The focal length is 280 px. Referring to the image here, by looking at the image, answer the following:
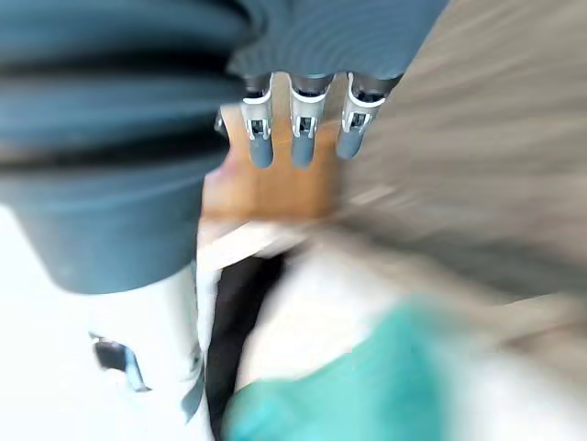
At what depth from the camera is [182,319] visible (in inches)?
3.01

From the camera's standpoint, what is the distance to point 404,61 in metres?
0.078

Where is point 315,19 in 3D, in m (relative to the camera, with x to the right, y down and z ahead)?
(0.007, -0.046, 0.060)

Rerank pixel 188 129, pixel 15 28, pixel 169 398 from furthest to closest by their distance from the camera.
pixel 169 398 > pixel 188 129 > pixel 15 28

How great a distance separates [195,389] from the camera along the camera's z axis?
0.287 ft

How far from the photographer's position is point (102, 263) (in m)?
0.060

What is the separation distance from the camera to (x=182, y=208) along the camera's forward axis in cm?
6.7

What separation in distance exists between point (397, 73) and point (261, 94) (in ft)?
0.225

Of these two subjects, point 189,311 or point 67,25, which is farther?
point 189,311

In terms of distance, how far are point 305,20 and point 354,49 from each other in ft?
0.057

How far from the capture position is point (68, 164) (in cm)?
4.9

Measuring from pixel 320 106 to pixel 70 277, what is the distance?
0.134m

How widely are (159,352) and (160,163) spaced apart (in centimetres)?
5.1

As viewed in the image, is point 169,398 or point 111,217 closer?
point 111,217

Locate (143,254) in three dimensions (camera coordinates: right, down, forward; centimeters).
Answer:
(-3.2, 0.5, 6.3)

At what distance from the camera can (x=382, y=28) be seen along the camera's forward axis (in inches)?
2.61

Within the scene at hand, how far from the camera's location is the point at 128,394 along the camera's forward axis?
8.0 centimetres

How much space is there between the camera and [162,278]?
0.068 meters

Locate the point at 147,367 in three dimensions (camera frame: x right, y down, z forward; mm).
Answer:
(-38, 38, 77)

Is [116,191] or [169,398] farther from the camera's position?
[169,398]

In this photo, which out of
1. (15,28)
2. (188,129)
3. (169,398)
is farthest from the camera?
(169,398)

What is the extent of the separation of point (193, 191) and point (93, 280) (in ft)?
0.096

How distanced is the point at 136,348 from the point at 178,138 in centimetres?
5.5
